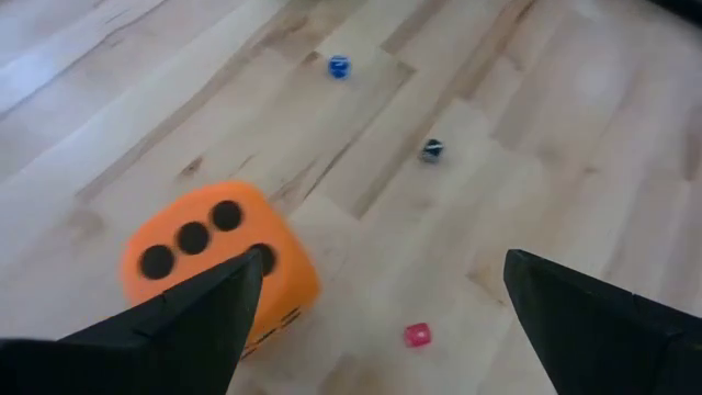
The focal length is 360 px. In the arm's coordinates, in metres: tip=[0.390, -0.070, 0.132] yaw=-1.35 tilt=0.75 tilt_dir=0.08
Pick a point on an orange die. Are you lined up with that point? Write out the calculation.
Orange die: at (221, 223)
Spot straight below the gripper: (342, 309)
Gap right in the image ≈ -0.068 m
Gap up in the image ≈ 0.033 m
Image right, in the arm's axes = (cos(yaw), sin(yaw)) = (cos(-1.35), sin(-1.35)) = (0.219, -0.976)
Image up, in the arm's axes = (-sin(yaw), cos(yaw)) = (0.976, 0.219)
Move = gap right × image right + gap up × image up = -0.068 × (0.219, -0.976) + 0.033 × (0.976, 0.219) = (0.017, 0.074) m
Target = tip + move = (0.390, -0.070) + (0.017, 0.074) = (0.407, 0.004) m
Length of the move = √(0.017² + 0.074²) = 0.076 m
Lined up (within 0.02 m)? 0.076 ≥ 0.02, so no
